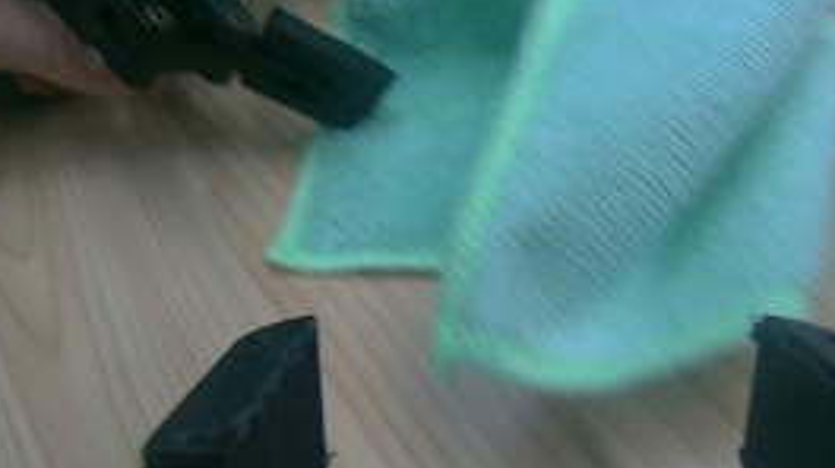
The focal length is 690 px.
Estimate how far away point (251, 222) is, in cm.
20.0
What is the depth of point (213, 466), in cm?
6.6
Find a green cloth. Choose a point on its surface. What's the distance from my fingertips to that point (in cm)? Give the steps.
Where the fingertips would meet: pixel (530, 362), depth ≈ 11.2 cm
Green cloth: pixel (586, 166), depth ≈ 13.0 cm
Forward = object depth − fingertip depth = 13.0 − 11.2 = 1.8 cm
Right of the fingertips ≈ 1.2 cm
Down from the fingertips ≈ -3.6 cm
Straight-line distance = √(forward² + right² + down²) = √(1.8² + 1.2² + (-3.6)²) = 4.2 cm
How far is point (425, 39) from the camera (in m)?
0.207
